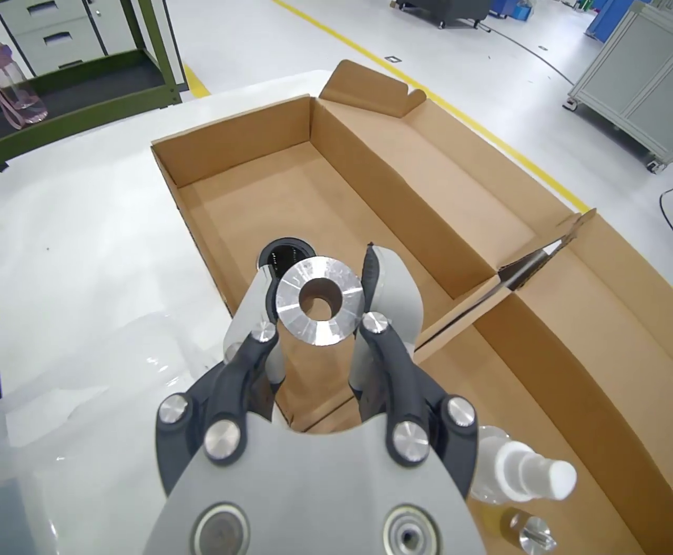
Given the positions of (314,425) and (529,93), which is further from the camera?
(529,93)

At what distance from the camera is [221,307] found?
0.26m

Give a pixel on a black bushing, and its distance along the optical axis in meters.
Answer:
(285, 250), 0.215 meters

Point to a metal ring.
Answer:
(293, 312)

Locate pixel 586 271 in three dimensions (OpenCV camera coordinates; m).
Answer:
(0.329, 0.002, 0.287)

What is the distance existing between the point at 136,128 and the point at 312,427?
0.49m

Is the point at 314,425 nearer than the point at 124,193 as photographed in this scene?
Yes

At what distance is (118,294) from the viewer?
26.0 cm

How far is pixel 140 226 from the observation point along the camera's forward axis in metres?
0.30

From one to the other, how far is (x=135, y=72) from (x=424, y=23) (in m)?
3.23

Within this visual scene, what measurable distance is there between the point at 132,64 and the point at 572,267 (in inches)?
53.43

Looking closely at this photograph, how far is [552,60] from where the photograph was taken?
2.38 meters

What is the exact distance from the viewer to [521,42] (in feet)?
8.37

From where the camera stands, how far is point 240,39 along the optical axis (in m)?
2.08

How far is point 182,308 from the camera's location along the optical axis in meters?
0.26

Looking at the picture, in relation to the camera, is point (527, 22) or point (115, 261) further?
point (527, 22)

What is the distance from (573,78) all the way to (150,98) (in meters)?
3.70

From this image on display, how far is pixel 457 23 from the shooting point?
2.65 meters

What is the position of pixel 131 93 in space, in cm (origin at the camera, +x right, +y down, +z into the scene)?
(-60.1, -55.9, 75.8)
